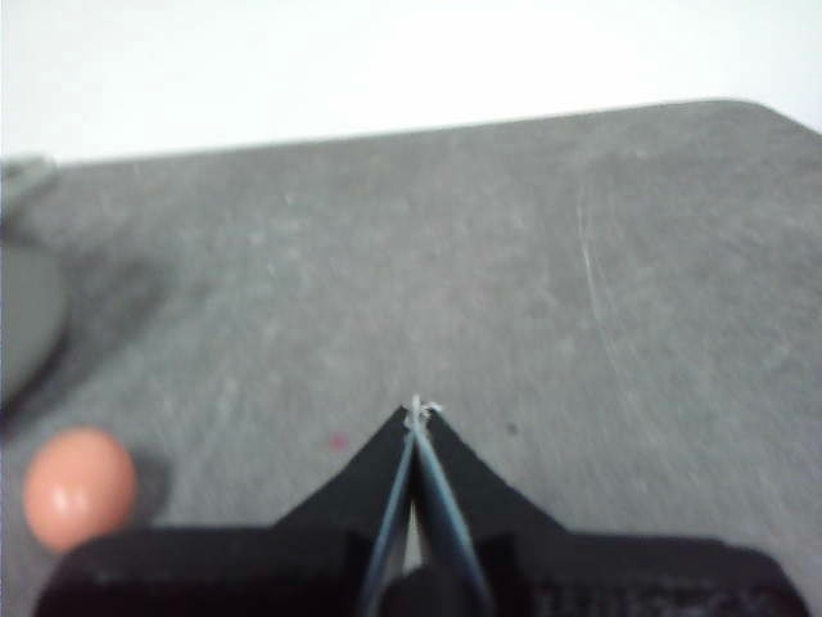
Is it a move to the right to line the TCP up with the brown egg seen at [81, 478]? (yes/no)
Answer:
no
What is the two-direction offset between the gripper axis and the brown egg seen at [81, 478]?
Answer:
14.5 centimeters left, 8.6 centimeters down
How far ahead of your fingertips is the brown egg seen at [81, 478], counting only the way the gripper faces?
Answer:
9.0 centimeters
